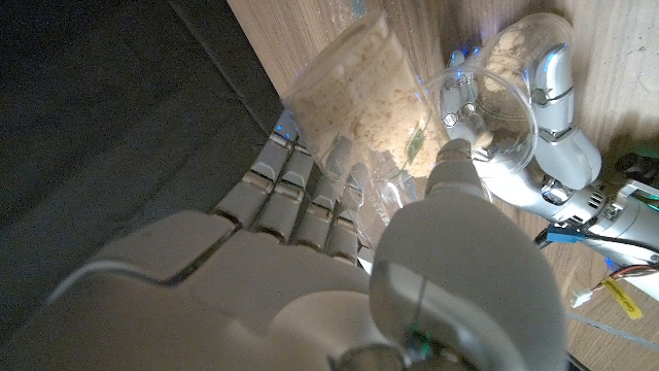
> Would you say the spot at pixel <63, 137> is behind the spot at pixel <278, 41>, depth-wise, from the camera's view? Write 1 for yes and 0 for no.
0
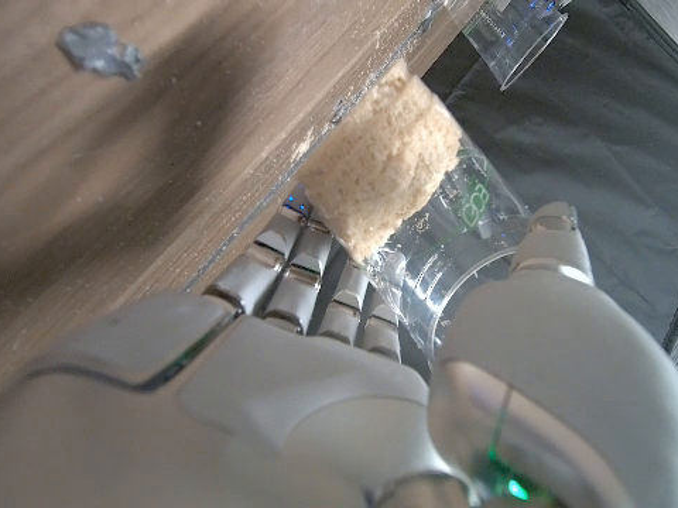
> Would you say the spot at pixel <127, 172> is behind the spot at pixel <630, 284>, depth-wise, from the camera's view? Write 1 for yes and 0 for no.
0
